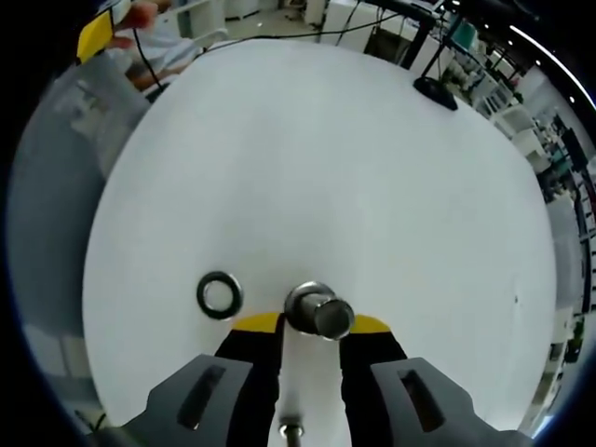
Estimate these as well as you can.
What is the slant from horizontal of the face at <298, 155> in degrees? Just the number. 0
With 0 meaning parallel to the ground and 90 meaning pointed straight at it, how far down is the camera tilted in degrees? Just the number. 71
